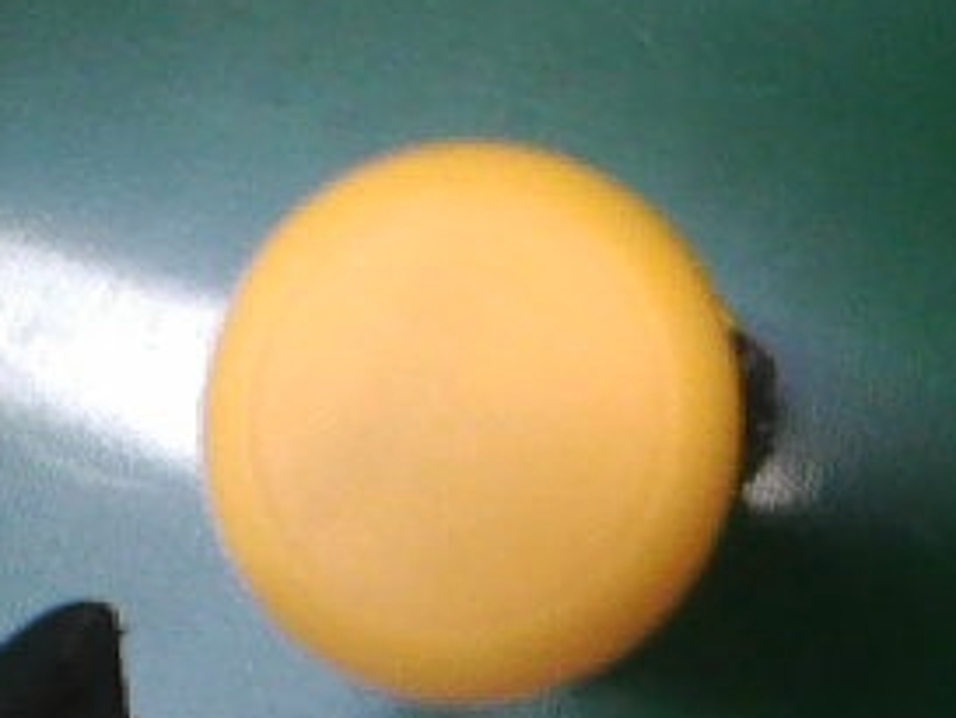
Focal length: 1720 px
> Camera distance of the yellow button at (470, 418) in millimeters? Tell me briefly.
109 millimetres, roughly.
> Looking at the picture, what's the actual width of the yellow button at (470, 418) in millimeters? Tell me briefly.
It's about 35 millimetres across.
